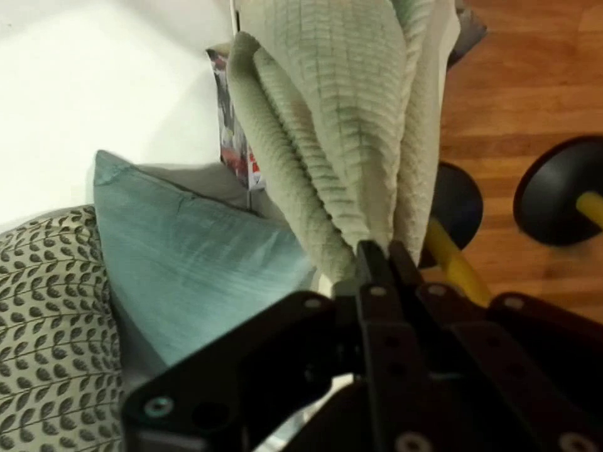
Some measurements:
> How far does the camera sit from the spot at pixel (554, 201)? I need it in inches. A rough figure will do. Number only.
52
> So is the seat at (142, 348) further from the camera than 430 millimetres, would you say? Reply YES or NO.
YES.
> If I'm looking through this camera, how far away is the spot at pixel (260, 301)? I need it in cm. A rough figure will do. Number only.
54
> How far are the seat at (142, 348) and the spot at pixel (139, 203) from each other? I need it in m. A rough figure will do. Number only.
0.21
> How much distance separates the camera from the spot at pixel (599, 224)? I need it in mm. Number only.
1254
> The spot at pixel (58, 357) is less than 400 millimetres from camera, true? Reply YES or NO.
NO.
